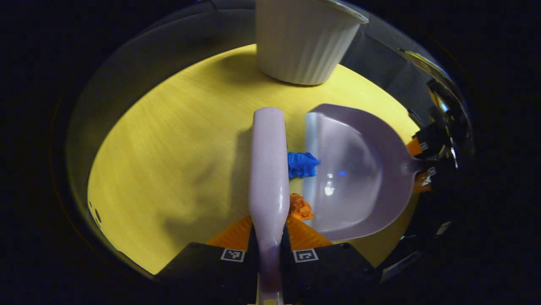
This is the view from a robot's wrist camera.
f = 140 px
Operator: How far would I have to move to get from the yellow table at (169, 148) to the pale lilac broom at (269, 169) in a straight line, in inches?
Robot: Approx. 6.2 in.
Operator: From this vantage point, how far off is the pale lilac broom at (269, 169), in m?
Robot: Approx. 0.114 m.
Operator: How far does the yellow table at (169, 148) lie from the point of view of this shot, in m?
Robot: Approx. 0.160 m.
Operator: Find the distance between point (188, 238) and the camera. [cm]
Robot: Approx. 11.8 cm.
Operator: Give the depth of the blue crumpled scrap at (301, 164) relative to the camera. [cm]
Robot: Approx. 14.4 cm.
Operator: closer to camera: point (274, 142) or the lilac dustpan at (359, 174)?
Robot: Point (274, 142).
